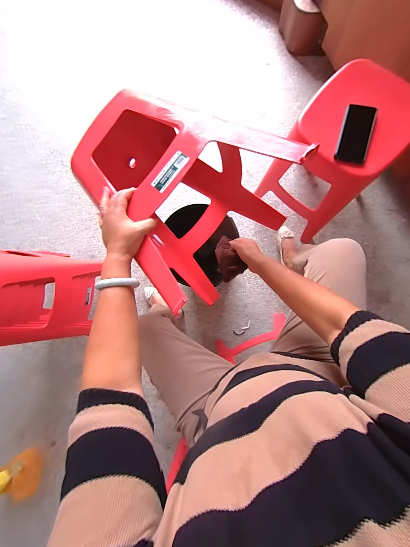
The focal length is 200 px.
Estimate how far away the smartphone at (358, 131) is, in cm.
55.6
